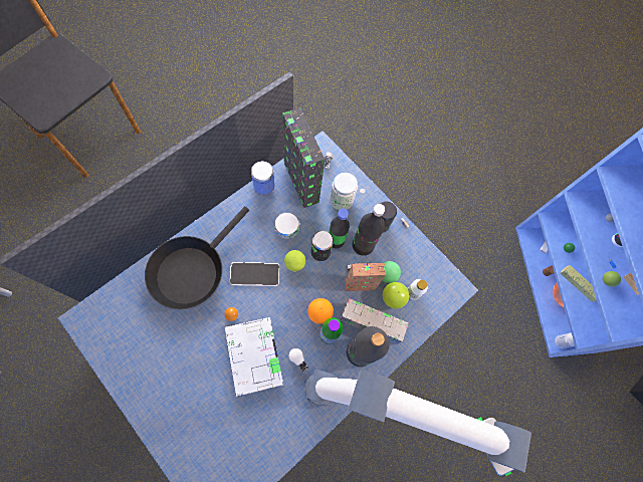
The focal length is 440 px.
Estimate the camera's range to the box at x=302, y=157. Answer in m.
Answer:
1.27 metres.
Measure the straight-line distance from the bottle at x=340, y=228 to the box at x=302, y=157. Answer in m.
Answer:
0.24 metres.
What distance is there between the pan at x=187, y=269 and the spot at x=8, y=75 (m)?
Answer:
1.53 metres.
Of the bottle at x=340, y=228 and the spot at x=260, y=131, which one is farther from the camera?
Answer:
The spot at x=260, y=131.
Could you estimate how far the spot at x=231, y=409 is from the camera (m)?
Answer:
1.31 metres.
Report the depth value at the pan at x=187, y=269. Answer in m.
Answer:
1.44 metres.
